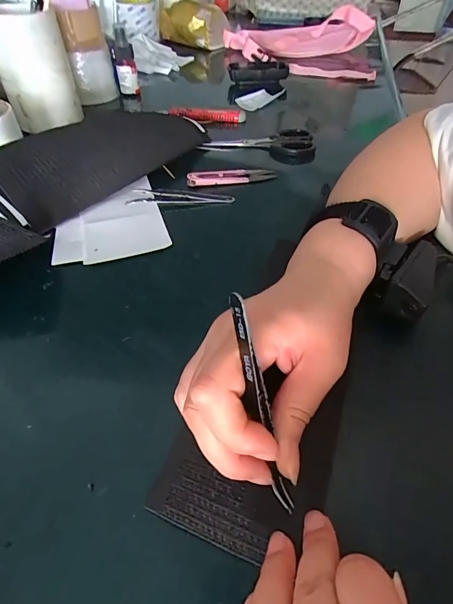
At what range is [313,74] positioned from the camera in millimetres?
664

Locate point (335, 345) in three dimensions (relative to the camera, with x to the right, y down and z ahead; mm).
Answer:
(58, 23, 190)

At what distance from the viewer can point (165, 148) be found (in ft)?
1.478

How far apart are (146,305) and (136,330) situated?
22 millimetres

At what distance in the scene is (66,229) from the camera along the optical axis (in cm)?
35.2

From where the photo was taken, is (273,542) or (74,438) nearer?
(273,542)

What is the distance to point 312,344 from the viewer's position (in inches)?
7.34

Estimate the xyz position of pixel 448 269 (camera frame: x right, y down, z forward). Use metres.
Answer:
(0.201, -0.030, 0.317)

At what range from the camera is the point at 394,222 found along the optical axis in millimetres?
251

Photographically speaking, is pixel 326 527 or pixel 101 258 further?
pixel 101 258

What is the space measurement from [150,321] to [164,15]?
864mm

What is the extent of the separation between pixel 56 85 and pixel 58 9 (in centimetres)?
13.6

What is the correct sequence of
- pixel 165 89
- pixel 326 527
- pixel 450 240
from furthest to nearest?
pixel 165 89 > pixel 450 240 > pixel 326 527

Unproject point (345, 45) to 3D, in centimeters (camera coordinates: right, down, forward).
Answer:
(25.9, -56.0, 75.1)

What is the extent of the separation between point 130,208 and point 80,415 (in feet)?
0.675

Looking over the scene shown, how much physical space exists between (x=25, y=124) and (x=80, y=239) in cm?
26.5

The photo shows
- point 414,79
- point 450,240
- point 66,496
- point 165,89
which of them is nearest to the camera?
point 66,496

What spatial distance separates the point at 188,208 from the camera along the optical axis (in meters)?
0.384

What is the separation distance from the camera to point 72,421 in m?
0.285

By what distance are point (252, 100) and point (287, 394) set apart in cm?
54.3

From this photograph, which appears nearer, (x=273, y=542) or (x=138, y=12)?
(x=273, y=542)

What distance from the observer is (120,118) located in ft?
1.517

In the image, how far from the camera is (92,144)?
0.400 metres
